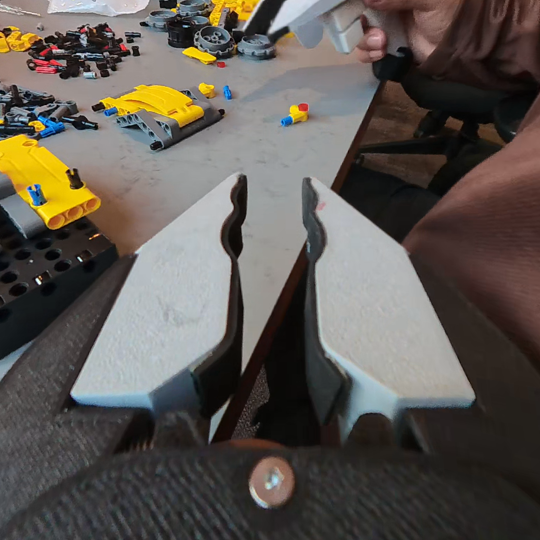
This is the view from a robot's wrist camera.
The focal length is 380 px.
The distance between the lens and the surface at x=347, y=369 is 0.071 m.
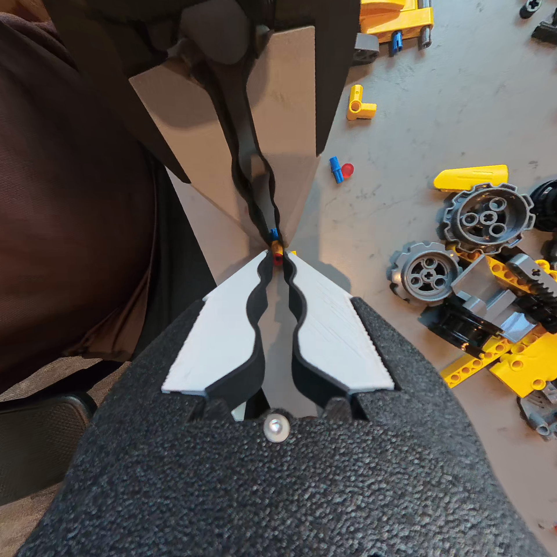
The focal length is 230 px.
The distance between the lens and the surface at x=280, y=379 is 0.173 m.
